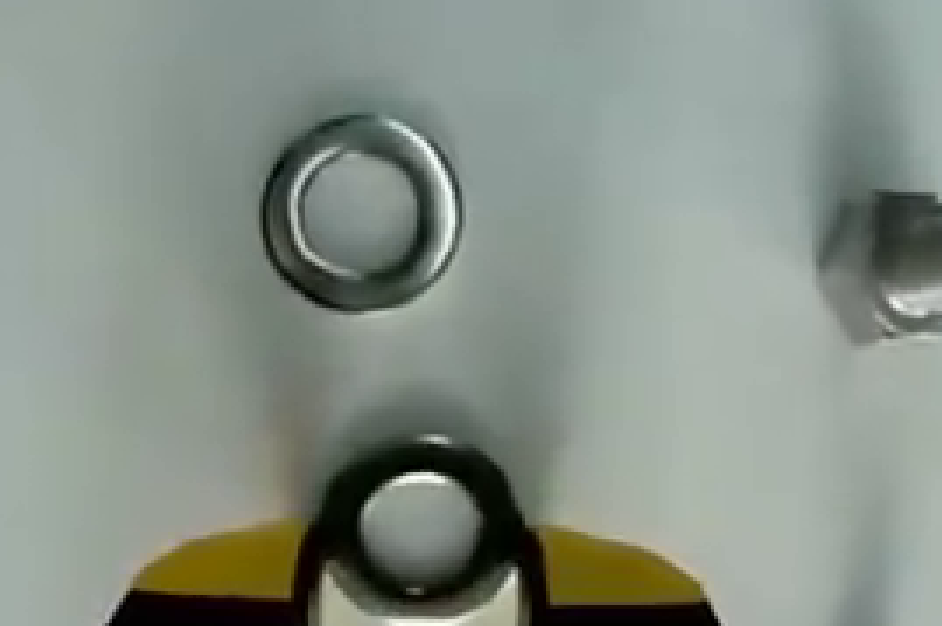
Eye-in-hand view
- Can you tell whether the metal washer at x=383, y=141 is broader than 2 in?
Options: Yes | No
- No
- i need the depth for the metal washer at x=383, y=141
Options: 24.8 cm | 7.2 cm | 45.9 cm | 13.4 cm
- 13.4 cm
